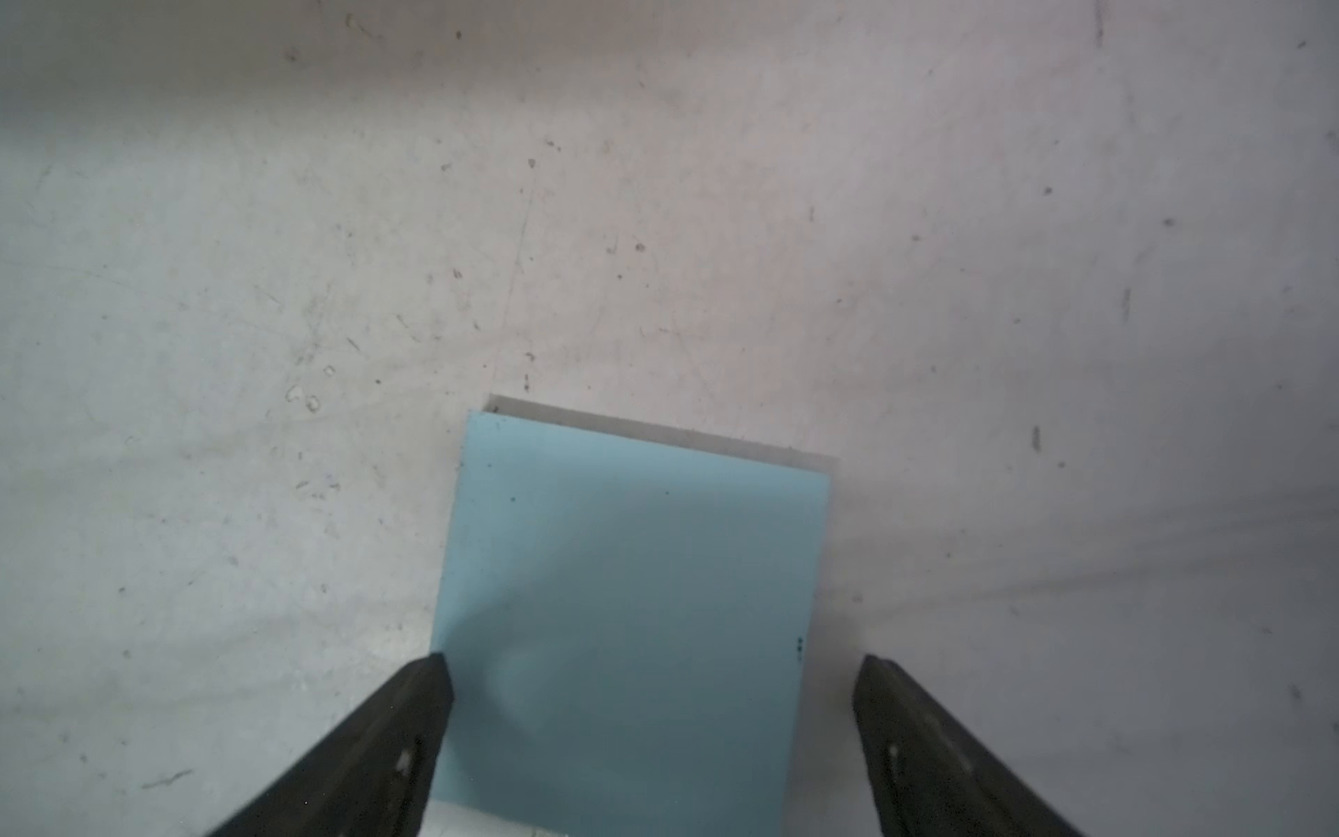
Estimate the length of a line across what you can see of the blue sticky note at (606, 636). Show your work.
Physical size ≈ 7.8 cm
Edges: (436, 611), (801, 665)
Apparent size = √((801 − 436)² + (665 − 611)²) = 369 px
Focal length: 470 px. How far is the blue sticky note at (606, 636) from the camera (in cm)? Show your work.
Distance from the camera = focal length × physical size ÷ apparent size = 470 × 7.8 ÷ 369 = 9.9 cm
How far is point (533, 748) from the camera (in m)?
0.098
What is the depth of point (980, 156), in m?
0.100
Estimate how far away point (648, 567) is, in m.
0.099
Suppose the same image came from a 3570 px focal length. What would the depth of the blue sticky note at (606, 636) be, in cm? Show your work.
Distance from the camera = focal length × physical size ÷ apparent size = 3570 × 7.8 ÷ 369 = 75.5 cm
